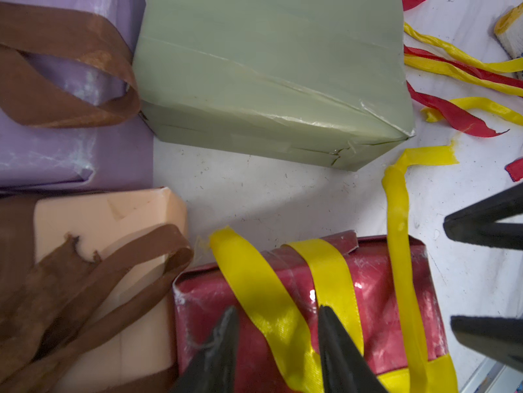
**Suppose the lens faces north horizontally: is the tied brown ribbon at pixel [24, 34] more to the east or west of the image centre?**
west

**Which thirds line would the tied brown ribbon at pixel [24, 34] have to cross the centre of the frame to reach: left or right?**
right

